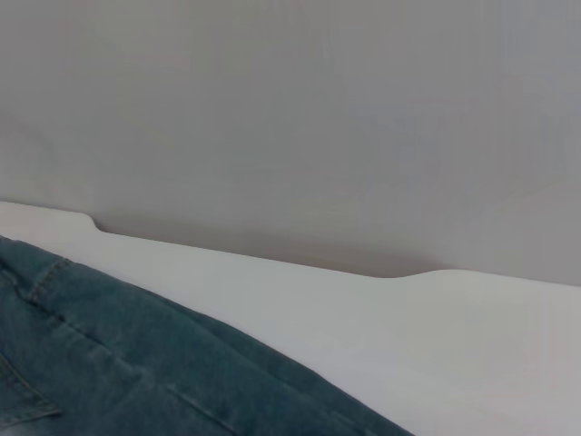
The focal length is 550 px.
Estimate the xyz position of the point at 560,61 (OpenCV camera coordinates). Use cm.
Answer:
(14.1, -8.5, 29.7)

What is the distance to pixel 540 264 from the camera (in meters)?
0.377

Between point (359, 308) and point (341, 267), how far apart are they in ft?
0.232

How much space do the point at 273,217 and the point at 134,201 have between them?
0.157m

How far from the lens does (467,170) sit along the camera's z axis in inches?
14.11

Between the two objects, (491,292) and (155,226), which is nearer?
(491,292)

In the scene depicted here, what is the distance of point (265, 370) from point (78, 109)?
29.2 centimetres

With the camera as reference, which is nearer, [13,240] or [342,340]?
[342,340]

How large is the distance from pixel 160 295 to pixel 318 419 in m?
0.192

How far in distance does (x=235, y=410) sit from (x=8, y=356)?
0.646 ft

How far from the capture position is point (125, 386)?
0.367 metres

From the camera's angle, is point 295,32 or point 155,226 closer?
point 295,32

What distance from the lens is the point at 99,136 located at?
0.500 m

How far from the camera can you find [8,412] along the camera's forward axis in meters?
0.370

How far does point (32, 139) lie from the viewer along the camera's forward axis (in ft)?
1.801

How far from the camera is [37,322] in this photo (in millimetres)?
436

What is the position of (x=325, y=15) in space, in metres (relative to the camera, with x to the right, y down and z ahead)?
(0.018, -0.124, 0.337)

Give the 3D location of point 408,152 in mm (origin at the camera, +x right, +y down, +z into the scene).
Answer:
(75, -45, 368)

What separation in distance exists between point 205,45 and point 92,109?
149 millimetres

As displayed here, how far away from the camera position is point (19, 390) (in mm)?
387

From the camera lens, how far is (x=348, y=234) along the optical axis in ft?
1.430
